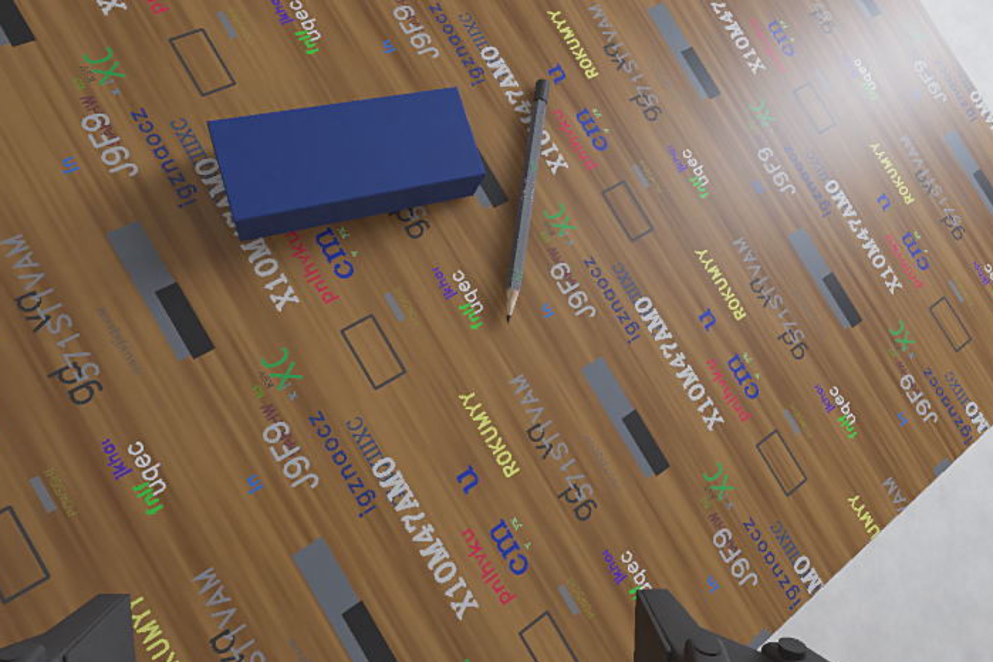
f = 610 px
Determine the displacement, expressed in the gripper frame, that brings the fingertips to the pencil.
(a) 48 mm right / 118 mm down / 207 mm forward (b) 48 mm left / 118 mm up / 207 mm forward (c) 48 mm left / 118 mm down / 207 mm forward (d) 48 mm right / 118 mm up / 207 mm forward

d

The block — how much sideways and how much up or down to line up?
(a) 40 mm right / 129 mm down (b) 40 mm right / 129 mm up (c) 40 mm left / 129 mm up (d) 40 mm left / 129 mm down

c

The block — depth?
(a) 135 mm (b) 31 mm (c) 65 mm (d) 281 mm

d

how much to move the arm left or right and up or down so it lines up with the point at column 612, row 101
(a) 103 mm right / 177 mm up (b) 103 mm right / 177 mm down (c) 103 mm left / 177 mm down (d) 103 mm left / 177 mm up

a

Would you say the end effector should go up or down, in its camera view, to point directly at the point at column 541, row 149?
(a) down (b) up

b

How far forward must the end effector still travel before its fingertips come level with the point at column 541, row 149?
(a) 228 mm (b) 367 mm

a

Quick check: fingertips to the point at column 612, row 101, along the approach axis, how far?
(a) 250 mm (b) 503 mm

a

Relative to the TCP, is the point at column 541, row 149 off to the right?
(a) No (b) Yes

b

